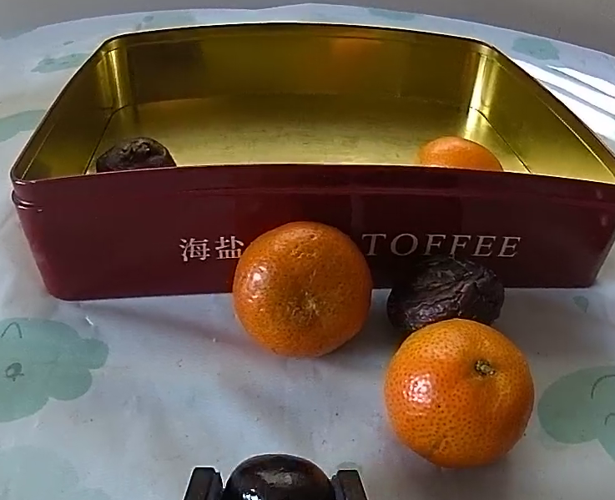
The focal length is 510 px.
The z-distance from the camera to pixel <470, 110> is 32.4 centimetres.
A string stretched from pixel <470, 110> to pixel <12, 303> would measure 29.0 centimetres.
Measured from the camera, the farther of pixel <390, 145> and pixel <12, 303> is pixel <390, 145>.
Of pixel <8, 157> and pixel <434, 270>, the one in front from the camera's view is pixel <434, 270>.
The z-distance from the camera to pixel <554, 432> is 14.3 centimetres.
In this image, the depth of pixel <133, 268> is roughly 17.0 centimetres.
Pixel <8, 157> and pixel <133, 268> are 15.9 centimetres apart.
